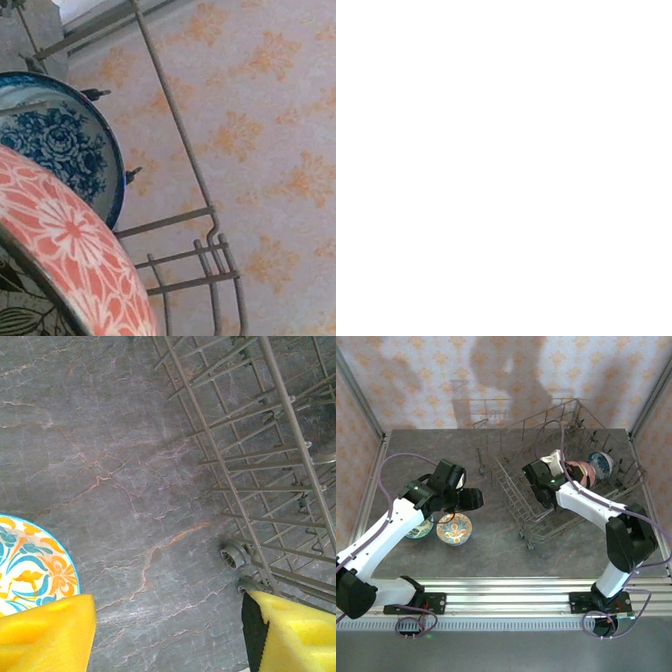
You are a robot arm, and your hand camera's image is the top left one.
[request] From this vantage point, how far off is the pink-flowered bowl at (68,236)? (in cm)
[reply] 7.1
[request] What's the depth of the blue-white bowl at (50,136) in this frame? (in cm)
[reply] 30.2
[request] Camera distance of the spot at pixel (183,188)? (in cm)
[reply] 51.5
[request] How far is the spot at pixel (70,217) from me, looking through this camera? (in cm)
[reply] 7.6
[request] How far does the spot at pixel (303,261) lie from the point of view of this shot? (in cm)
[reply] 44.4
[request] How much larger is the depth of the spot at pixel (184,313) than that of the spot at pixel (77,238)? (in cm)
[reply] 40.8
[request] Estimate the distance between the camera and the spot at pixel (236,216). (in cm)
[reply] 48.2
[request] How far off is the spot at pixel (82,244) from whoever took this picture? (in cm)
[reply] 7.3
